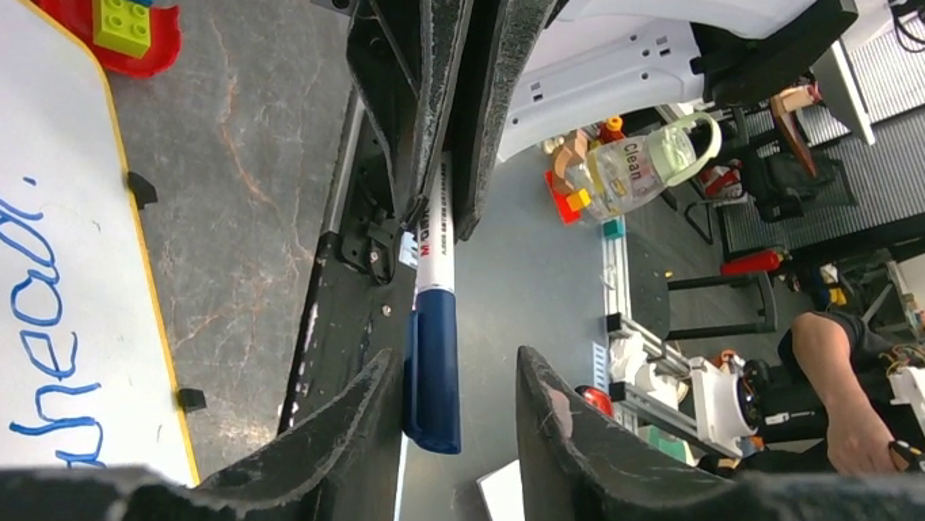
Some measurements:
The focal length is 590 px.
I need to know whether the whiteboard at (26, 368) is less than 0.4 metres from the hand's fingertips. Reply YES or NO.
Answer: YES
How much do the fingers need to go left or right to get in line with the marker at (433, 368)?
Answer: left by 0.006 metres
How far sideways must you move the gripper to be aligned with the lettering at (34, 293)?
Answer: left by 0.208 metres
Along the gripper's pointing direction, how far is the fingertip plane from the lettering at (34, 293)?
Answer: around 0.098 metres
